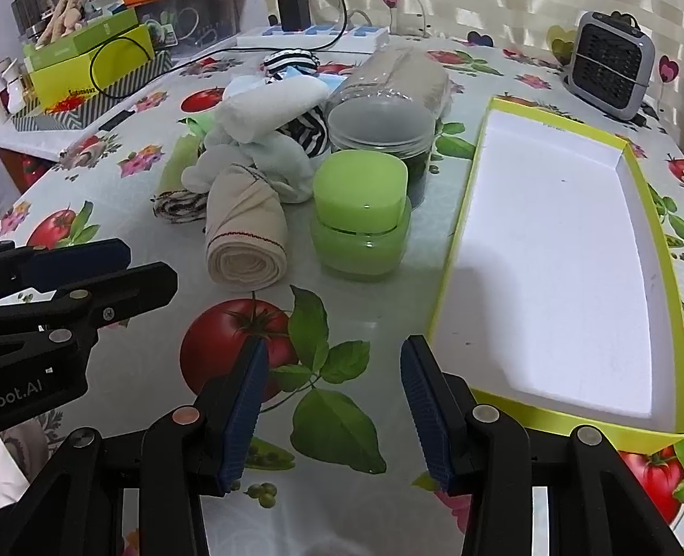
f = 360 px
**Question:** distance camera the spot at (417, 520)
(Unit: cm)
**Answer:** 13.1 cm

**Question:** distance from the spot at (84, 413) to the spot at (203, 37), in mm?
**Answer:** 701 mm

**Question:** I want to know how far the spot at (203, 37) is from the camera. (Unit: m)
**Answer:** 0.567 m

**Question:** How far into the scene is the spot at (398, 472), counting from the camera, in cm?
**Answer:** 14.6 cm

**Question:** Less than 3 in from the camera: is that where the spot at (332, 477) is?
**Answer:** no

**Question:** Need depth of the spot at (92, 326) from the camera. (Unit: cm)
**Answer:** 10.0 cm

